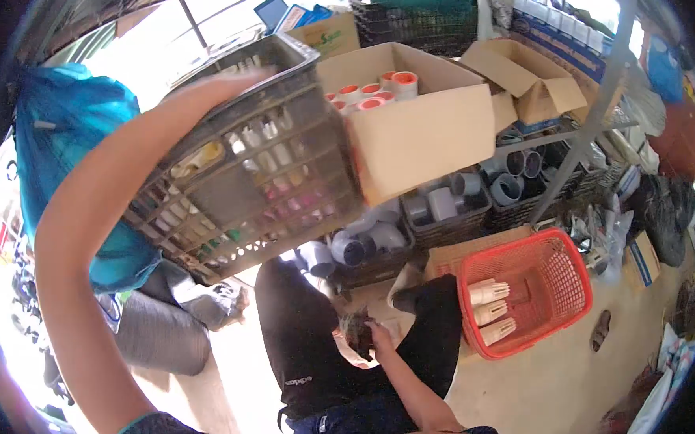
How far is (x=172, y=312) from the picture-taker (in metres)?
1.037

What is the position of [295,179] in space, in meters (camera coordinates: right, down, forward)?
(-0.070, -0.051, 0.326)

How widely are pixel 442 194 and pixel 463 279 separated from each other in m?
0.405

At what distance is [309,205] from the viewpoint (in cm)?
37.4

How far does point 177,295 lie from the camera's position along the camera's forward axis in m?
1.113

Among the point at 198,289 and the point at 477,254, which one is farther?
the point at 198,289

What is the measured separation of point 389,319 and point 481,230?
1.891 ft

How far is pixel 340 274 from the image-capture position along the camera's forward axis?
932 mm

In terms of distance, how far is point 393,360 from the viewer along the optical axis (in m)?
0.504

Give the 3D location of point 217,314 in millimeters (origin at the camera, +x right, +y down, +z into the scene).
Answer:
(-734, 556, 1164)

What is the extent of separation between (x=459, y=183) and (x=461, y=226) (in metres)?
0.172

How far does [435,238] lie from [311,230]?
0.682 metres

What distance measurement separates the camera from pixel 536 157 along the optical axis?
836 millimetres

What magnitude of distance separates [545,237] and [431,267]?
17.16 inches

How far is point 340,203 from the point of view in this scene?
15.60 inches

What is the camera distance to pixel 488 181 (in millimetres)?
875

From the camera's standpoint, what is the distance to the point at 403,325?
1.033 m

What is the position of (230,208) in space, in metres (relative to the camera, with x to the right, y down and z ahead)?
(-0.164, -0.012, 0.315)

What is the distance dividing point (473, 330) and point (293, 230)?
0.497 metres
